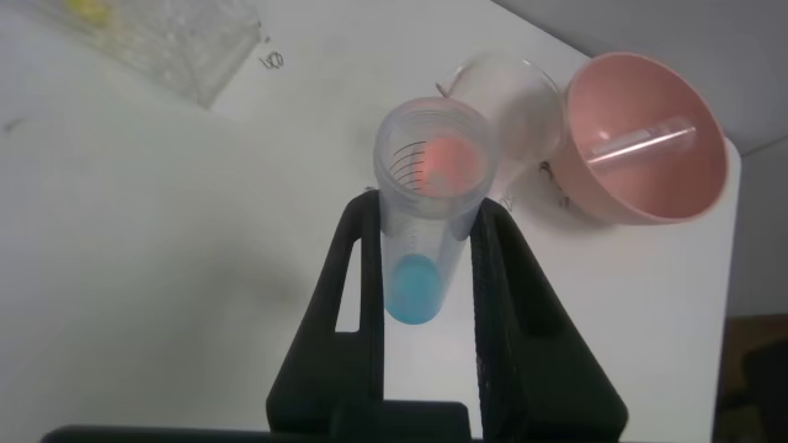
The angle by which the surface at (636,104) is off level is 56 deg.
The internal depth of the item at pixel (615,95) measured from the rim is 6.3 centimeters.
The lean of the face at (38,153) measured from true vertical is 90 deg.
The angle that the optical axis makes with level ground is 68 deg.
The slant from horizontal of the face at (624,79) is 63 deg.
